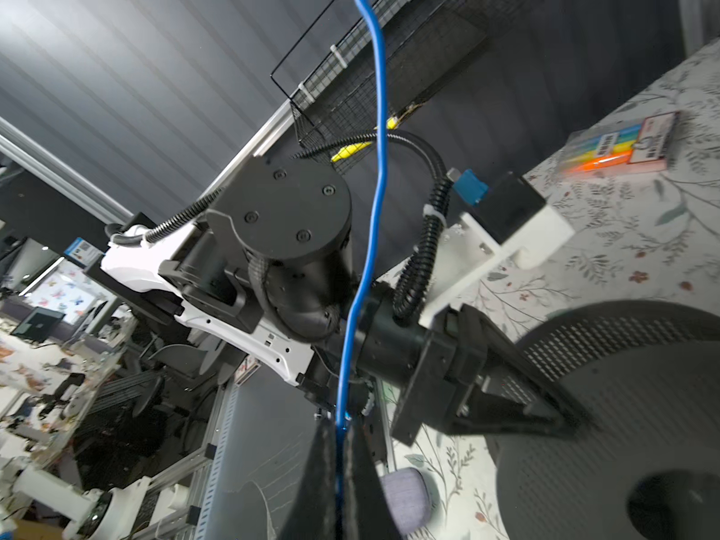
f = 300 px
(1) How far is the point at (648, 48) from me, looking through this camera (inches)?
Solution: 21.4 inches
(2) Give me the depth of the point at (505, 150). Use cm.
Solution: 62.0 centimetres
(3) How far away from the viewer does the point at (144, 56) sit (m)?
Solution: 0.470 metres
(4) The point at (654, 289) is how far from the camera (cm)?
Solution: 36.7 centimetres
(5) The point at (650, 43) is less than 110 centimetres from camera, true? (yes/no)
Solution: yes
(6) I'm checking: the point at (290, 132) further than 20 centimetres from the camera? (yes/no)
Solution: yes
